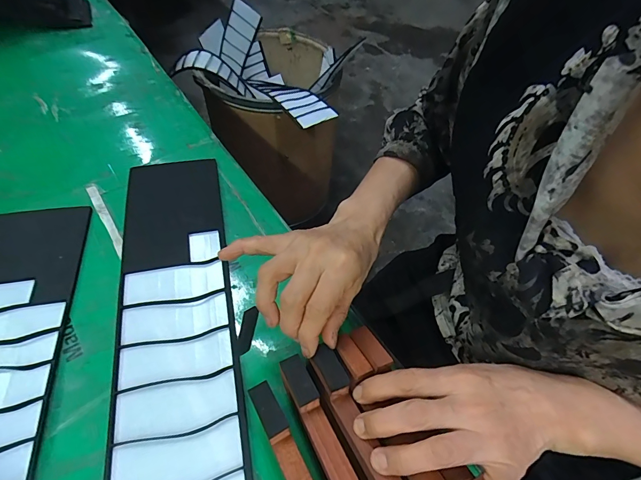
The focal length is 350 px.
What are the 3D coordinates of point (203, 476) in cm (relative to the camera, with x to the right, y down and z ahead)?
(-8.3, 16.8, 24.9)

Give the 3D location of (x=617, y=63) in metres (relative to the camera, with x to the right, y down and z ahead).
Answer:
(0.138, -0.082, 0.161)

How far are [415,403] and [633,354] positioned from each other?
0.389ft

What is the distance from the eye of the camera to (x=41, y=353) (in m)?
0.292

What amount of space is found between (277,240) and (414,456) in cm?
17.0

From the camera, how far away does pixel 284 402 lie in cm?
28.4

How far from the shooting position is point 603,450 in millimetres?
221

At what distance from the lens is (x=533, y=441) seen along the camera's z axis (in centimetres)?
21.4

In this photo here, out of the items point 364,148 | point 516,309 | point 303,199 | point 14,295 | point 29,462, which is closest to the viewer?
point 516,309

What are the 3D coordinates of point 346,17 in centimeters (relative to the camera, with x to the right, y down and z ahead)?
(17.1, -141.1, 225.3)

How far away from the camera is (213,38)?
0.948 metres

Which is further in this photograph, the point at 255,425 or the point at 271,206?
the point at 271,206

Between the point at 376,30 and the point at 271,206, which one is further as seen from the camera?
the point at 376,30

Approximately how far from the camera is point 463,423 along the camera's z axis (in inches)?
8.22

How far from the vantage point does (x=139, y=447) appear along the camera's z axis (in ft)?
0.845

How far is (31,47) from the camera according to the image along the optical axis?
0.579 metres

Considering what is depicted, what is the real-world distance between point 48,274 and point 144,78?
1.127 feet

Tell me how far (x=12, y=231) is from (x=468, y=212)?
0.431 m

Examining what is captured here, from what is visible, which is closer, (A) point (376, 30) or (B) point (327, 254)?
(B) point (327, 254)

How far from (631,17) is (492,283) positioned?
0.158 m

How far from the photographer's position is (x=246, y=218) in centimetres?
39.4

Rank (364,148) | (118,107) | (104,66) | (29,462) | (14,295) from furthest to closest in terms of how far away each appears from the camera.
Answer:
(364,148) → (104,66) → (118,107) → (14,295) → (29,462)

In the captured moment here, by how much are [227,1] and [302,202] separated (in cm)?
190.8
